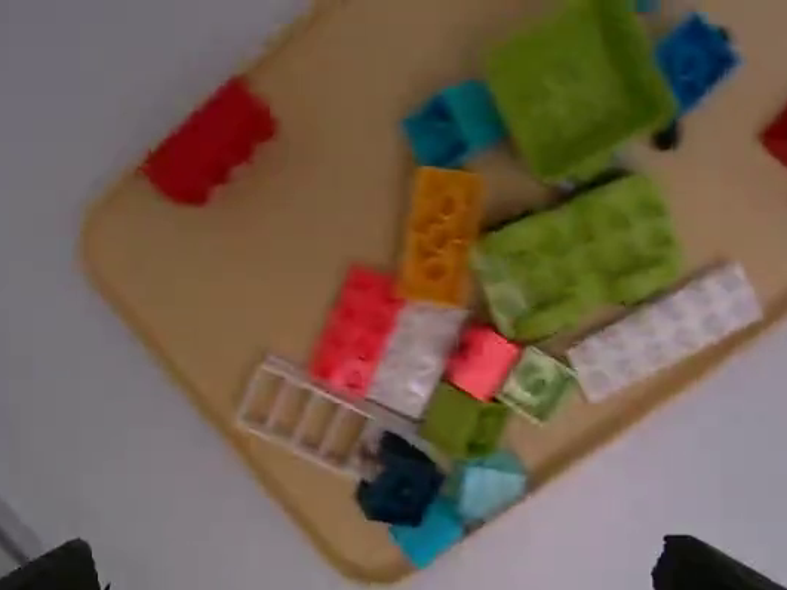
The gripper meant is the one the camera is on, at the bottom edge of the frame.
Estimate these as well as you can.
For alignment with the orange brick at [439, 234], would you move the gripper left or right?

It's right for the orange brick at [439, 234].

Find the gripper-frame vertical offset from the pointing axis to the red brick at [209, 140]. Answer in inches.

The gripper's vertical error to the red brick at [209, 140], expressed in its own frame, is 2 in up.

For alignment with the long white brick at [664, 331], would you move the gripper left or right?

It's right for the long white brick at [664, 331].

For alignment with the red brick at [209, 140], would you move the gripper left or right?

It's left for the red brick at [209, 140].

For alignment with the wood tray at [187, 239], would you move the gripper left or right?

It's left for the wood tray at [187, 239].

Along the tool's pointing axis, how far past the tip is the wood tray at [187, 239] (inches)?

Roughly 9 in ahead of the tips.

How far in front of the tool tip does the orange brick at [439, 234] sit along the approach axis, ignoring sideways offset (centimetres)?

21 cm or so.

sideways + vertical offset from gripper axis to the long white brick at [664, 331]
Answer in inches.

Move the gripper 6 in to the right and 2 in down.

